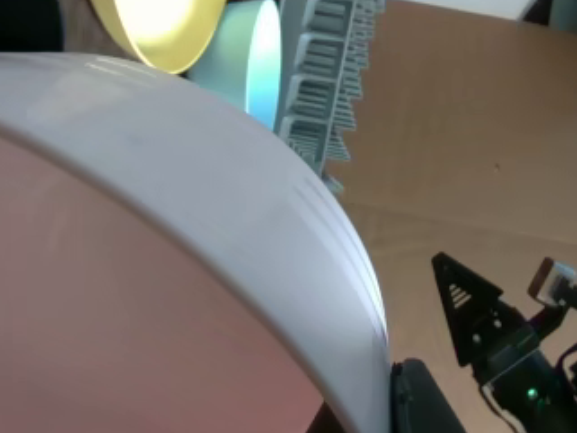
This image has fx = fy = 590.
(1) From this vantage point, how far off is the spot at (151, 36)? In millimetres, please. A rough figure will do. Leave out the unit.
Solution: 353
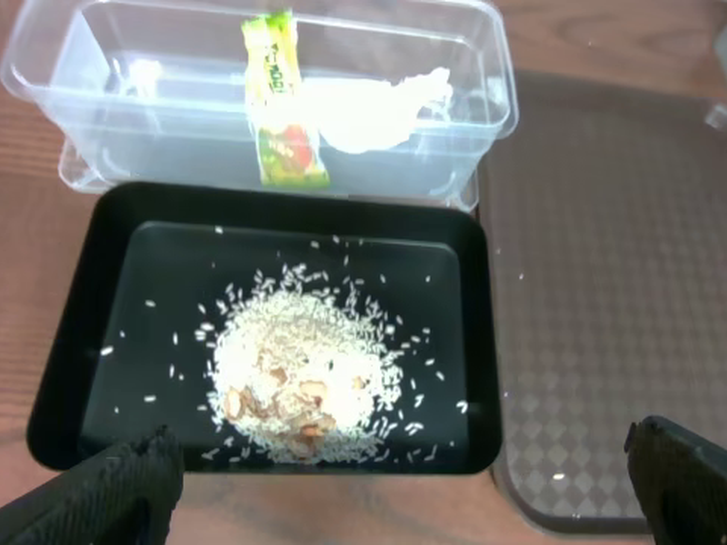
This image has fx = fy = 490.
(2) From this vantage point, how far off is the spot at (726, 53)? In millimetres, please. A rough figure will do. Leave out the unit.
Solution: 525
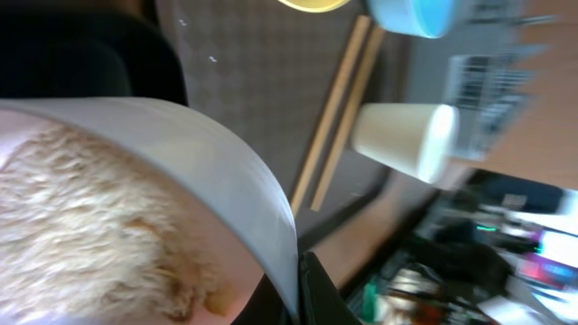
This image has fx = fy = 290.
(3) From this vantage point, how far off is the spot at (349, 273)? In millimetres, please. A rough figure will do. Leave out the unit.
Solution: 417
